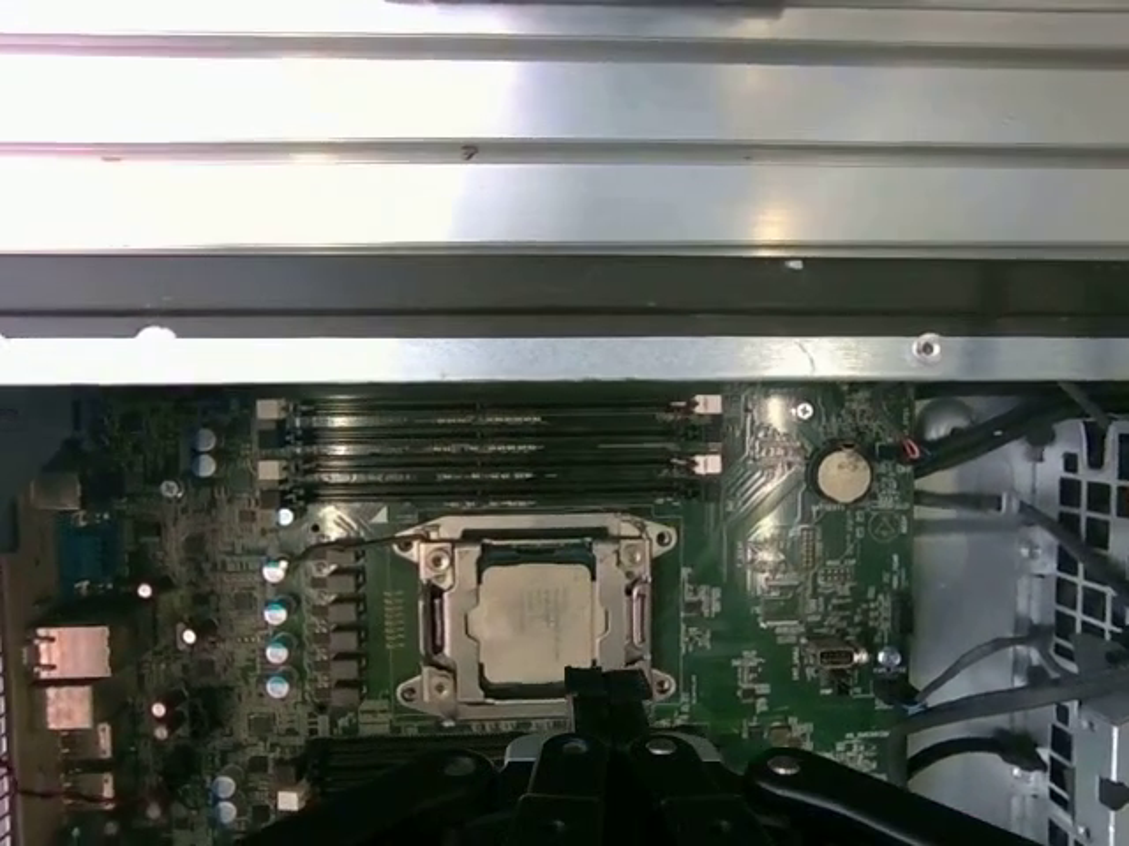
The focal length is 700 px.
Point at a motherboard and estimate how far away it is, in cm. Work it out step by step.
Location: (323, 586)
Edges: (33, 618), (908, 609)
Apparent size = √((908 − 33)² + (618 − 609)²) = 875 px
Real size ≈ 30.8 cm
Distance from the camera = focal length × real size / apparent size = 700 × 30.8 / 875 = 24.6 cm
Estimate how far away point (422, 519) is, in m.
0.26
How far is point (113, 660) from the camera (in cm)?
22.6
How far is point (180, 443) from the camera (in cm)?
24.9
